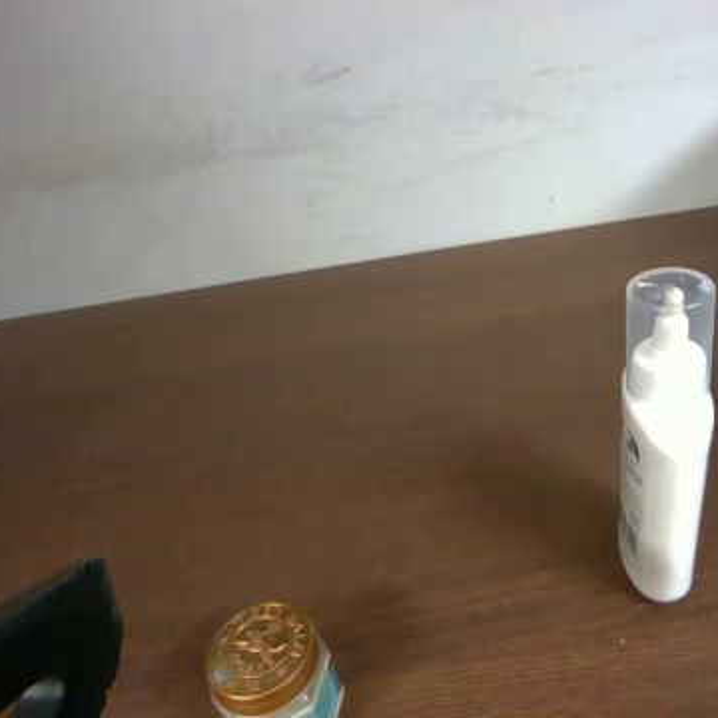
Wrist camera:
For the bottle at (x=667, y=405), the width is 3.0 cm.
